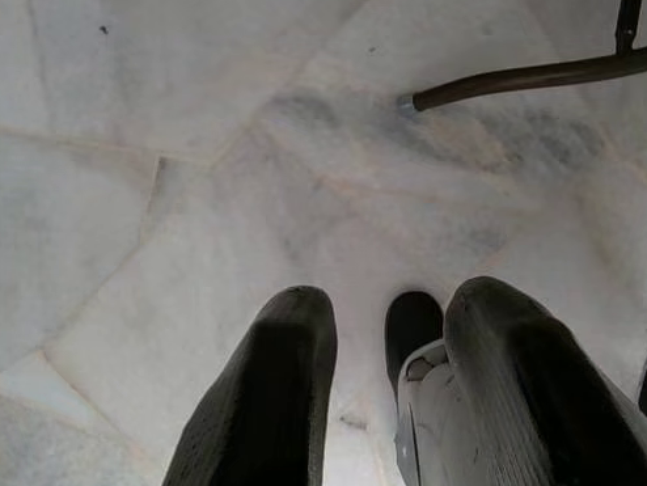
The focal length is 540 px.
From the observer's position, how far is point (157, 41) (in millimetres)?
703

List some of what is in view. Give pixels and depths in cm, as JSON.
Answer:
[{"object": "dark metal leg", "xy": [584, 72], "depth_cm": 48.6}]

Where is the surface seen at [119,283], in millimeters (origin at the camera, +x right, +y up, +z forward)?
(-257, -52, 679)

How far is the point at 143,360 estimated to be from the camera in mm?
667

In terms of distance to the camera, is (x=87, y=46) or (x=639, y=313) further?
(x=87, y=46)

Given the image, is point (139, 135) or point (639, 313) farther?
point (139, 135)

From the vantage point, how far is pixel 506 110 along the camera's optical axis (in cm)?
64.0

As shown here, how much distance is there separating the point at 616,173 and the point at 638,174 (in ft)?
0.087

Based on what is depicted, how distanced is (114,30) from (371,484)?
2.177ft

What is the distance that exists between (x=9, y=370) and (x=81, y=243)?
0.614 feet

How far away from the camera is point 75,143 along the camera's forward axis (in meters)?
0.706

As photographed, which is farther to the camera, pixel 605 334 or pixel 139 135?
pixel 139 135

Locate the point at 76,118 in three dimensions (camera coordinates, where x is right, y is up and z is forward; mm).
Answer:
(-320, 162, 709)

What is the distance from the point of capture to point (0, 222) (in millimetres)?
710

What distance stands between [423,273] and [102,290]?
15.96 inches

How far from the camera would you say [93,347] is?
2.219ft

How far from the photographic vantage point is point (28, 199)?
708 mm

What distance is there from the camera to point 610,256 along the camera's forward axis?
0.613 metres
